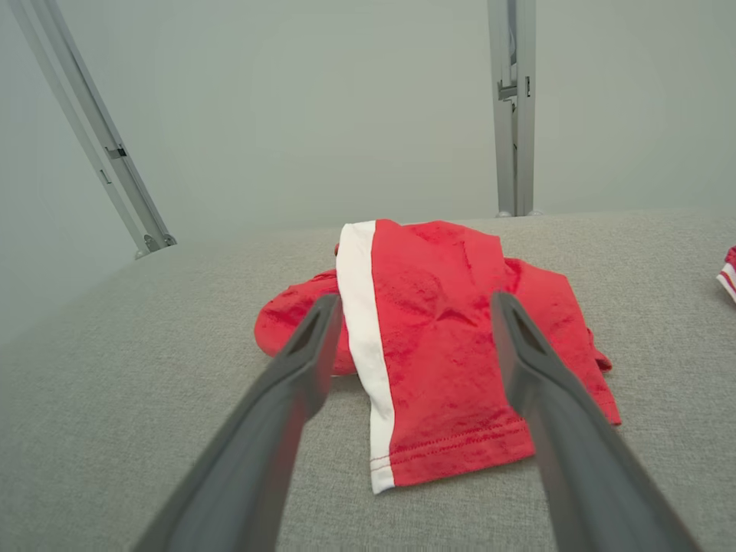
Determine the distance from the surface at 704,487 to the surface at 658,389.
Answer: 2.3 in
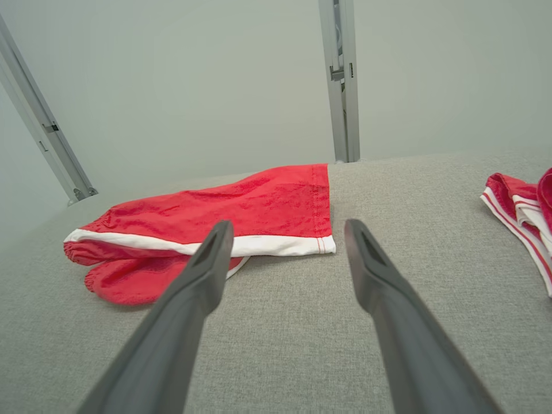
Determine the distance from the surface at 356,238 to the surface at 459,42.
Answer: 30.5 in
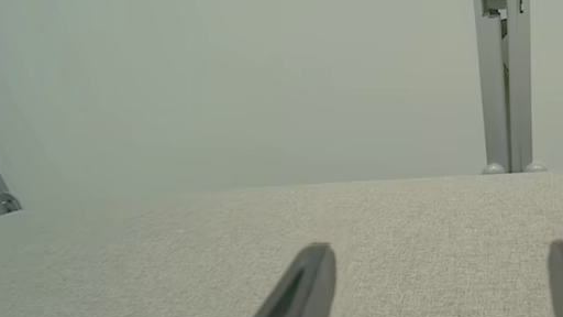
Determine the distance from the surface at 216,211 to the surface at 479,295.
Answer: 11.7 in
